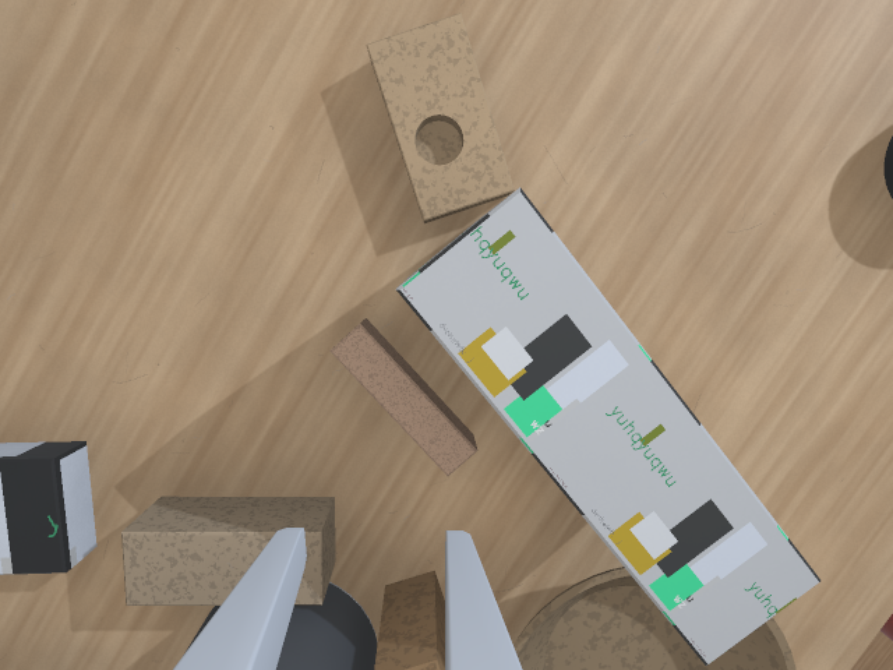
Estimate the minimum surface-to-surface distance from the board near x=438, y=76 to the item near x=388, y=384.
4.2 centimetres
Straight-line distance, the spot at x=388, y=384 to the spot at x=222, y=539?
7.9 centimetres
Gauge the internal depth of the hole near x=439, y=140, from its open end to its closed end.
0.9 centimetres
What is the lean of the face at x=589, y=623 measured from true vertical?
90°
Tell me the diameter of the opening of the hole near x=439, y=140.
1.7 centimetres
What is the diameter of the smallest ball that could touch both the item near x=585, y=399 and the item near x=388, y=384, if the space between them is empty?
2.0 centimetres
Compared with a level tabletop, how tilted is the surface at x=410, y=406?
0°
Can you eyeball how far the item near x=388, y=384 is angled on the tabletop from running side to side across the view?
48°
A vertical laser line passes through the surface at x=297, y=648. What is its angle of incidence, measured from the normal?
90°
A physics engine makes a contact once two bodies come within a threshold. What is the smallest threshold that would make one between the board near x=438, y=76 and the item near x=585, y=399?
0.5 centimetres
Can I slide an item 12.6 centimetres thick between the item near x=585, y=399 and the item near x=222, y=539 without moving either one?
no
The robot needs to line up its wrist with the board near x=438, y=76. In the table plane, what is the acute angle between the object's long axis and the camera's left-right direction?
72°
